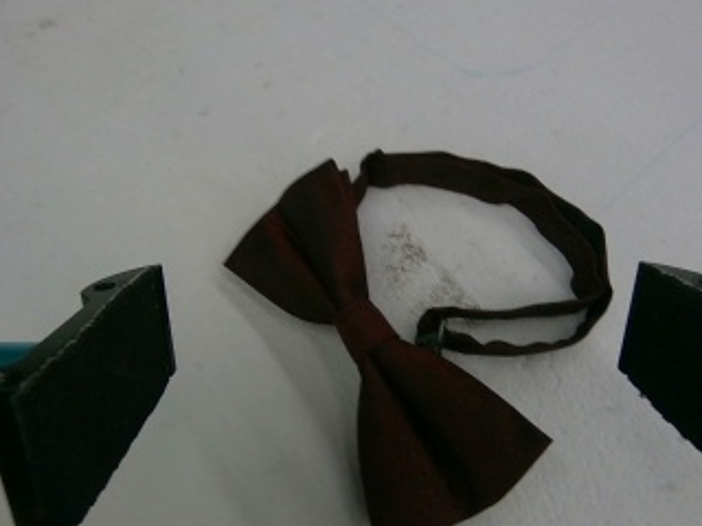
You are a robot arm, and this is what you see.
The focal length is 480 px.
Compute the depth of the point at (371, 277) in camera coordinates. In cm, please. I'd estimate 18.5 cm.
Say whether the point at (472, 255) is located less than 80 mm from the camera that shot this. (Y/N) N.
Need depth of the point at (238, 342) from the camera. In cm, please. Its depth is about 17.3 cm.
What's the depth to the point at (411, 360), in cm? The point at (411, 360) sits about 14.1 cm away.
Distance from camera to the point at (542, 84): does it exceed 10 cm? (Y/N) Y.
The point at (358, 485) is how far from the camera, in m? 0.153 m, roughly.
